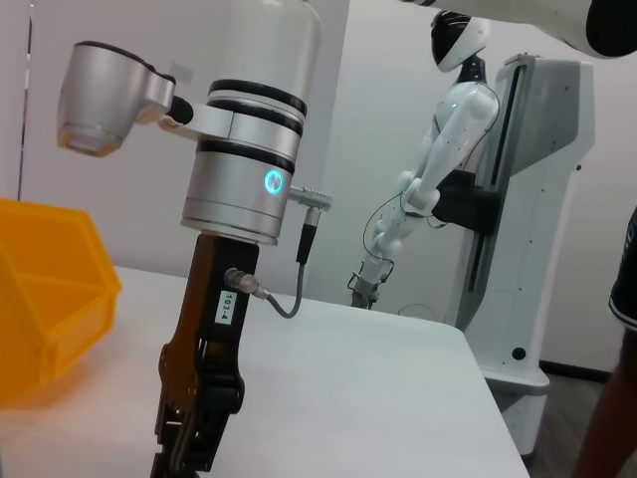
How far is the point at <128, 419> from where the picture was taken (m)? Just the number.
0.42

Guess how far the point at <182, 118> is from the lens. Give it in m. Just the number.
0.30

Compute the depth of the point at <601, 191> in camera coordinates. Give it in m. Just the number.
2.56

which one is more distant the point at <407, 244> or the point at <483, 440>
point at <407, 244>

